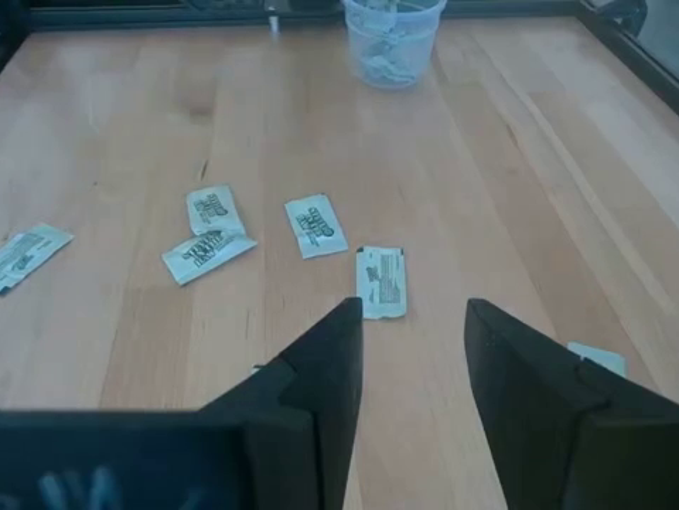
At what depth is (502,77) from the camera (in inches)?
19.99

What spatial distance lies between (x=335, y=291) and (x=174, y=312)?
10.7 centimetres

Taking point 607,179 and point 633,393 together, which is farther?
point 607,179

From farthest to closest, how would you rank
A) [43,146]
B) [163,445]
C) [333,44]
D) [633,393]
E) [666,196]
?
[333,44] > [43,146] > [666,196] > [633,393] > [163,445]

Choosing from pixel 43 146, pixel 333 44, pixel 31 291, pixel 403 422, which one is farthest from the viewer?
pixel 333 44

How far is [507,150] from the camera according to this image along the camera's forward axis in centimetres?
41.9

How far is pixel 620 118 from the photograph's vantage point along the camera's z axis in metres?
0.453

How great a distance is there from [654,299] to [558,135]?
0.643 feet

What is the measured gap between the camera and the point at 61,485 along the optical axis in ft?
0.127

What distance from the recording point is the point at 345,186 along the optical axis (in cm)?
38.9

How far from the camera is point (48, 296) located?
321 mm

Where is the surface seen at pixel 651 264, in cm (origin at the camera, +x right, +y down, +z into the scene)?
(23.3, 0.7, 32.7)

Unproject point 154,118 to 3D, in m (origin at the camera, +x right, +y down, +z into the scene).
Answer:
(-0.178, -0.133, 0.458)

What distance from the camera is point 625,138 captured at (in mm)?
431

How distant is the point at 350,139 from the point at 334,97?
3.01 inches

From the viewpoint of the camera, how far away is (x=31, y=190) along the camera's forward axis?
39.2 centimetres

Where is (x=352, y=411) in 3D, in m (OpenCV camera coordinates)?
(0.003, 0.029, 0.087)

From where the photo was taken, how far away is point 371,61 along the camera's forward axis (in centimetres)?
46.7

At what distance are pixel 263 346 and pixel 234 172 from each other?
17.5 cm

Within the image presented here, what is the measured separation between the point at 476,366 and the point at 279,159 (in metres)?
0.345

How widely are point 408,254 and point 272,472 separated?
305 millimetres

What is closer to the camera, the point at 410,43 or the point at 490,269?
the point at 490,269

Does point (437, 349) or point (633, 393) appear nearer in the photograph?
point (633, 393)
